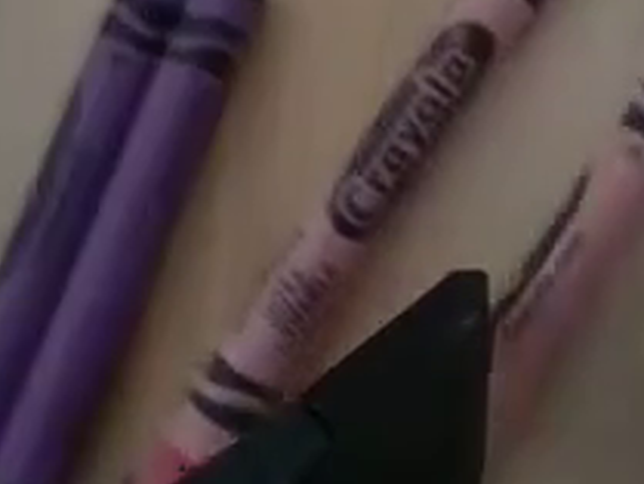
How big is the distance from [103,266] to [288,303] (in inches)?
0.91

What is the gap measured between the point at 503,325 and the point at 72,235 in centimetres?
5.2

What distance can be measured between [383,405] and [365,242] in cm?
4.3

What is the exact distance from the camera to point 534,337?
10.9cm

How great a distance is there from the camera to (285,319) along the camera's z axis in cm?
11.7

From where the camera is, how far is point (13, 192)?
0.137 m

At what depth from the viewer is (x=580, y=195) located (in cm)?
11.0

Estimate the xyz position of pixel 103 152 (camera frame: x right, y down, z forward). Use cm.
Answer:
(-2.5, -1.1, 12.6)

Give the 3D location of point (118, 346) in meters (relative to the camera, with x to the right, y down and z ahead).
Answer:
(-0.023, 0.012, 0.126)

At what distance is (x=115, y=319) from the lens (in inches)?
4.92

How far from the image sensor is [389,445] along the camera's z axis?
6.8cm

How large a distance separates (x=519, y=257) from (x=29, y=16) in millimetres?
73

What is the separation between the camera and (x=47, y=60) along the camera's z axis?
0.452 feet

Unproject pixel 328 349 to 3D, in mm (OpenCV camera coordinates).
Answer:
(1, 12, 120)

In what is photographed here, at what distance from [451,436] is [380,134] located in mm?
45

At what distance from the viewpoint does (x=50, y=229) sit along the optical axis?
0.127 metres

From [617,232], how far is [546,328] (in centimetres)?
1.3

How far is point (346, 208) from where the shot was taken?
115 millimetres
